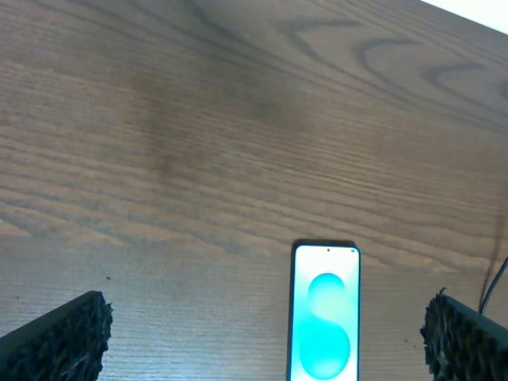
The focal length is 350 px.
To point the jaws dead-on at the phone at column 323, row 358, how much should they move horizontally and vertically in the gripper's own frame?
2.1 inches to the right, 8.8 inches down
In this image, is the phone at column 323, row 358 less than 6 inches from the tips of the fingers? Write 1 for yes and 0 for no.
0
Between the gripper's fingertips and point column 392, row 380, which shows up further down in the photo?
point column 392, row 380
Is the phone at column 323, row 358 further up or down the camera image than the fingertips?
down
